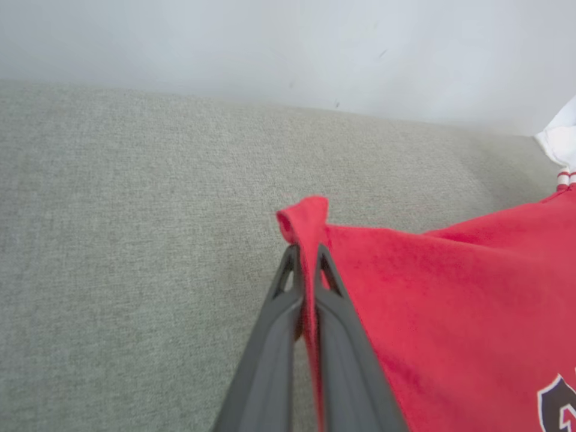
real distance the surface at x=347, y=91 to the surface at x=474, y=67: 21.9cm
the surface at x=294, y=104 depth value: 45.5cm
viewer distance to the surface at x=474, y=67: 46.2cm
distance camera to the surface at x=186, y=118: 23.3cm
